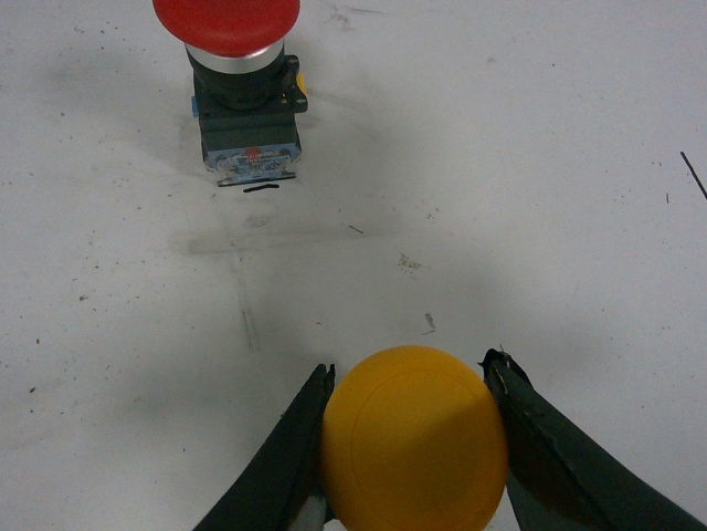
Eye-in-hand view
Question: Please determine how far apart point (505, 268) and point (473, 249) are. Answer in mm.
Answer: 15 mm

Question: Which object lies further away from the lens, point (45, 65) or the red button @ (227, 44)?
Answer: Point (45, 65)

Question: If you measured straight from the yellow button @ (417, 439) to the red button @ (227, 44) with a ruler, what would you get in mm?
Answer: 107 mm

Question: How far is point (60, 481) located from point (45, 402) in mm?
Answer: 26 mm

Question: What's the depth of the yellow button @ (417, 439) in this frame in mm?
Answer: 77 mm

Question: what depth is point (475, 111) at
Answer in mm.
Answer: 209 mm

